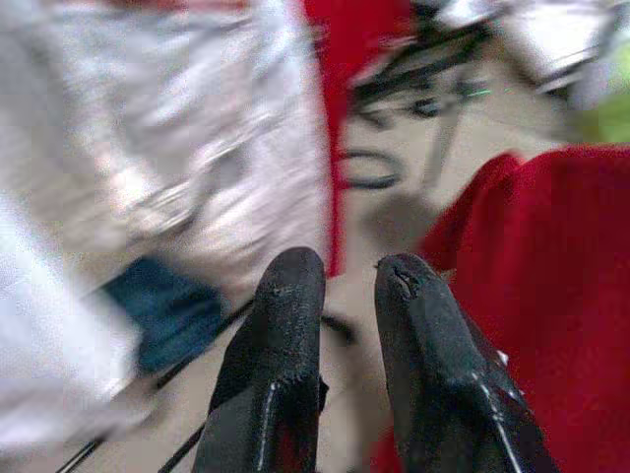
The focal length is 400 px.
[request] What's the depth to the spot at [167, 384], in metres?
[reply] I'd say 0.860 metres.
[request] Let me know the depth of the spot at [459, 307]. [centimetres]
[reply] Close to 7.2 centimetres.
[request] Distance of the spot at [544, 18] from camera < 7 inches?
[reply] no
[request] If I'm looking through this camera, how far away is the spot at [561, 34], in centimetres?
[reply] About 41.4 centimetres.
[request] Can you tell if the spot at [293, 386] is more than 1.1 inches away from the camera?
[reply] yes
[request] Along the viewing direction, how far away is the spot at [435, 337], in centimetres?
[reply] It's roughly 6.3 centimetres from the lens.
